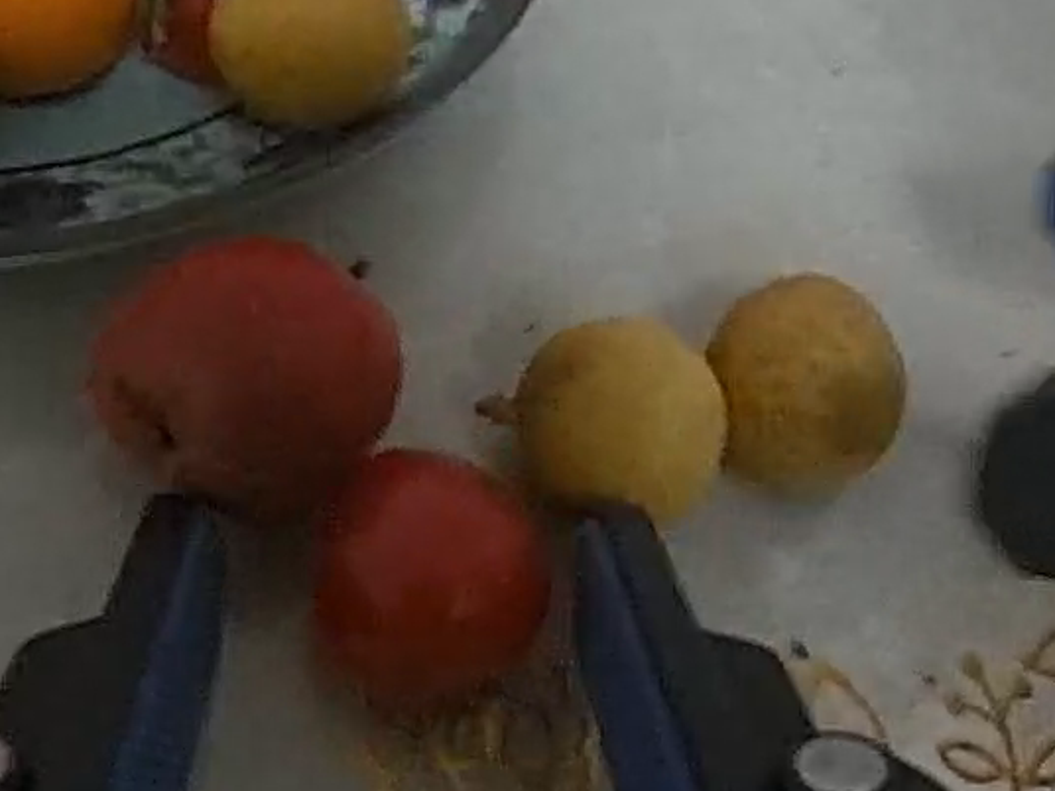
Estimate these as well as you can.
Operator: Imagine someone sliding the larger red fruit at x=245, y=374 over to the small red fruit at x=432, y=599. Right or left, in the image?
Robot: right
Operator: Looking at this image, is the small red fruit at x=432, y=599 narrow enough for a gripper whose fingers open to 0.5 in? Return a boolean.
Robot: false
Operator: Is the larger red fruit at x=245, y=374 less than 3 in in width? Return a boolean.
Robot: true
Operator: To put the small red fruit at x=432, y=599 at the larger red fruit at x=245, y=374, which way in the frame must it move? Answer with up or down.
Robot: up
